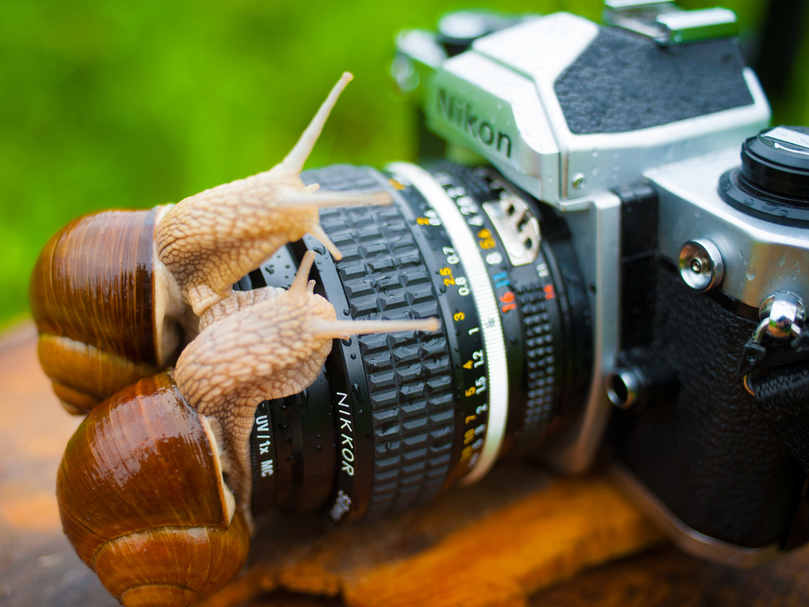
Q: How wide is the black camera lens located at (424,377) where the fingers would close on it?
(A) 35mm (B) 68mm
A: (B) 68mm
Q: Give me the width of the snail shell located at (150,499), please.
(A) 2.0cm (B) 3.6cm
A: (B) 3.6cm
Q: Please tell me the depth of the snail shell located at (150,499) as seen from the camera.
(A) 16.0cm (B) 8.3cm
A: (A) 16.0cm
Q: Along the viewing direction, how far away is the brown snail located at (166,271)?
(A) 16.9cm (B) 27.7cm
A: (A) 16.9cm
